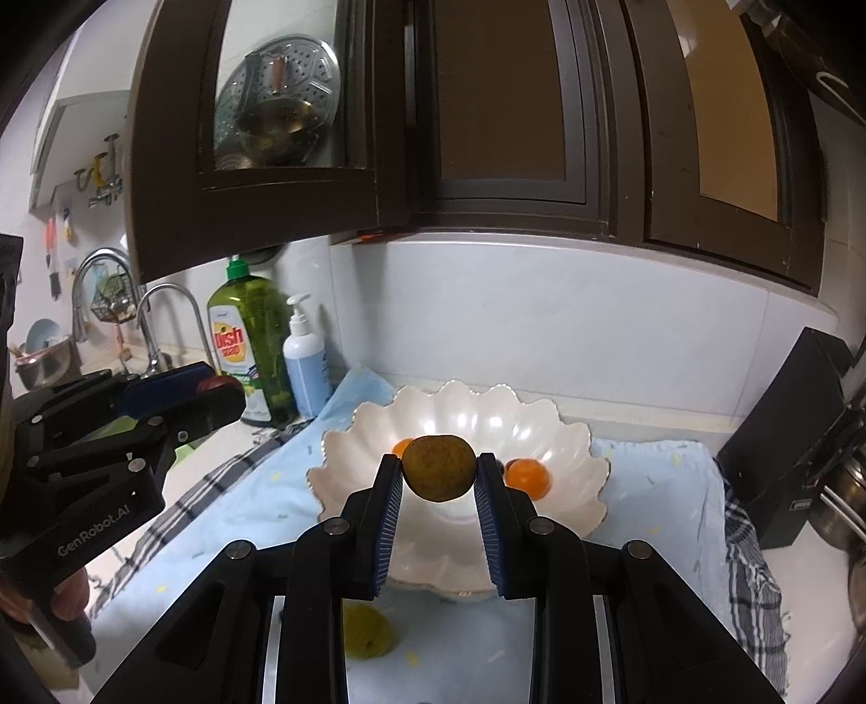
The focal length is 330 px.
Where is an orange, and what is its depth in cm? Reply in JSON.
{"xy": [527, 475], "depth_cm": 31.5}
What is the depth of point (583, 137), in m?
0.371
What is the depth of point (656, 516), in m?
0.279
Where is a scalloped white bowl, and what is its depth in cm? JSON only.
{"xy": [437, 553], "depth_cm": 27.2}
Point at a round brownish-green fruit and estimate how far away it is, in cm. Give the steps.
Location: (437, 463)
Edge pixels: (403, 469), (475, 467)
Apparent size = √((475 - 403)² + (469 - 467)²) = 72 px
Physical size ≈ 2.5 cm
Distance from the camera = focal length · physical size / apparent size = 330 · 2.5 / 72 = 11.5 cm
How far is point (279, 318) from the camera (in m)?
0.426
